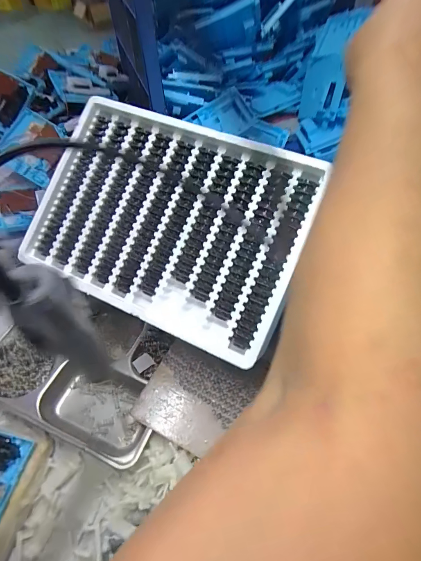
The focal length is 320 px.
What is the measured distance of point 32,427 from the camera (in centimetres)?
44.0

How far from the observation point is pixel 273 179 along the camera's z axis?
0.385 m

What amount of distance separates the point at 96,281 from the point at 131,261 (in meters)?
0.055

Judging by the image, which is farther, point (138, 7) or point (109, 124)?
point (138, 7)

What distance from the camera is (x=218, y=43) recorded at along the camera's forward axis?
76.3 centimetres

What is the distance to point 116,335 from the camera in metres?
0.542

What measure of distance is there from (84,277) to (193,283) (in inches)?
5.94

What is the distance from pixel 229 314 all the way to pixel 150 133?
26.1 centimetres

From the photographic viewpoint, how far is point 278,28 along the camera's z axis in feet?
2.670

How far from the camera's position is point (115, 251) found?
1.367ft

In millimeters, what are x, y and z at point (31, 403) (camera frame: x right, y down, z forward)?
(-248, 170, 441)

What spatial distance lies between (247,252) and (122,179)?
200 mm

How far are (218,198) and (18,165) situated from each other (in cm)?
53.4

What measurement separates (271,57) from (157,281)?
772mm

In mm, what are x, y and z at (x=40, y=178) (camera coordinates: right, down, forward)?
(-368, -220, 689)

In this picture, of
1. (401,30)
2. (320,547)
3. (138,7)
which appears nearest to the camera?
(320,547)

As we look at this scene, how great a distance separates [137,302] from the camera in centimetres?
40.2

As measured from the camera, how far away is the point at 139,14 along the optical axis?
585 millimetres

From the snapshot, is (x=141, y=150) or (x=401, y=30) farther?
(x=141, y=150)

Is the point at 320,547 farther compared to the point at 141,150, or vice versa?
the point at 141,150

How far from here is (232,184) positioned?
39.5cm

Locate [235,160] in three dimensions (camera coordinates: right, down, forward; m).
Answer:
(0.031, -0.150, 0.397)

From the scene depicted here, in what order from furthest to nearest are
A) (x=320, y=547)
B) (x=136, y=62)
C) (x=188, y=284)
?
(x=136, y=62) > (x=188, y=284) > (x=320, y=547)
